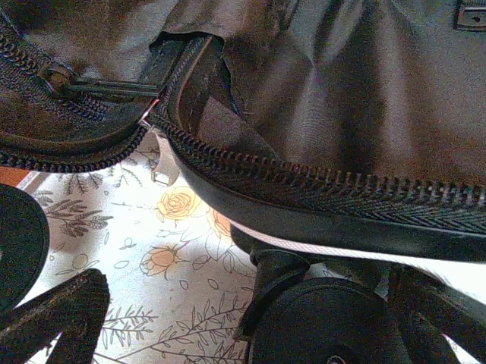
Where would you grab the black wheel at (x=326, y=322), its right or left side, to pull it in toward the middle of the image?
left
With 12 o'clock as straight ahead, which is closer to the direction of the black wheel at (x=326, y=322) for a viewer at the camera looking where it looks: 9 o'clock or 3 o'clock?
3 o'clock
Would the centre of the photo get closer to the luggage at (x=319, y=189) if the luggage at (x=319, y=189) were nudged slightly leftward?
yes
